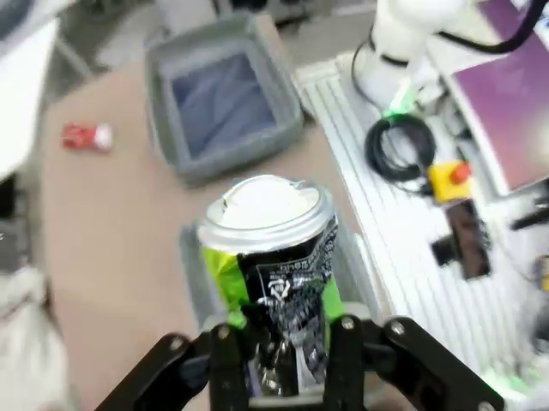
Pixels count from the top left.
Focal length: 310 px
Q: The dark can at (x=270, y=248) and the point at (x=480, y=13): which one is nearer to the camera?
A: That's the dark can at (x=270, y=248).
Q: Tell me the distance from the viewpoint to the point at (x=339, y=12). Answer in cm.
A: Around 146.7 cm.
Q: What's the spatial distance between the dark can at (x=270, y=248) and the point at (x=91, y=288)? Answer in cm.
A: It comes to 52.5 cm.
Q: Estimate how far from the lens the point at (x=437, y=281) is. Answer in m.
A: The camera is 0.568 m from the point at (x=437, y=281).
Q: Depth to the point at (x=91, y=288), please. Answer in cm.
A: Approximately 48.9 cm.
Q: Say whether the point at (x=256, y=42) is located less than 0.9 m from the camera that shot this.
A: yes
